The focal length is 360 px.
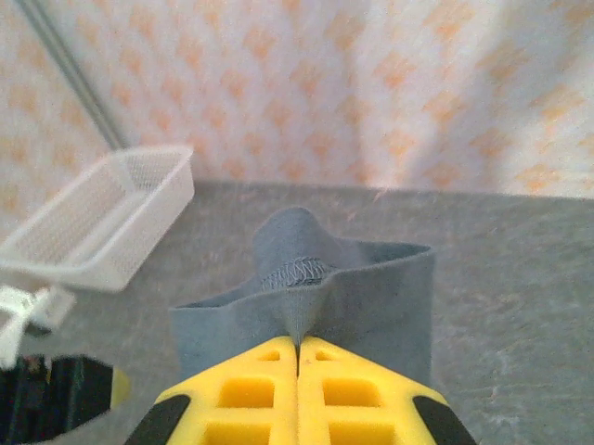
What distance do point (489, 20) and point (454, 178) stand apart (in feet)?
0.81

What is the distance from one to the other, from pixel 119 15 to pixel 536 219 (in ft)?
2.57

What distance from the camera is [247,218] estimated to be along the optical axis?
71.0 cm

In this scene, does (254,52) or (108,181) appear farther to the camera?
(108,181)

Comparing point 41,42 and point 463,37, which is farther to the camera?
point 41,42

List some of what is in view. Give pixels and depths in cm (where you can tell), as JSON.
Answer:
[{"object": "t-shirt", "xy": [306, 286]}, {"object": "basket", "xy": [102, 218], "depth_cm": 81.1}]

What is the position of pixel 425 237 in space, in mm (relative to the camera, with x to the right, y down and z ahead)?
(197, 29, 573)

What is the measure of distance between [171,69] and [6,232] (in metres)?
0.43

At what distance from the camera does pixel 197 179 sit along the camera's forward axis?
86.4cm

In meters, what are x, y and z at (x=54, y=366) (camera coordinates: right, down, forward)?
(-0.210, 0.126, 0.307)

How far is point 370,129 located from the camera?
616 mm

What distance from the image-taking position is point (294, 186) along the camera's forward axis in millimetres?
754

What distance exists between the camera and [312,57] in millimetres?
569

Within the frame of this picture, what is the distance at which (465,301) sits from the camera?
0.47 metres

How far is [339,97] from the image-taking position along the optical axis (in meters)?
0.60

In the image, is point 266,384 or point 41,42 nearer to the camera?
point 266,384

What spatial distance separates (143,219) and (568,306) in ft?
2.11

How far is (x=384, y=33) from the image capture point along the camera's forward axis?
50.9cm
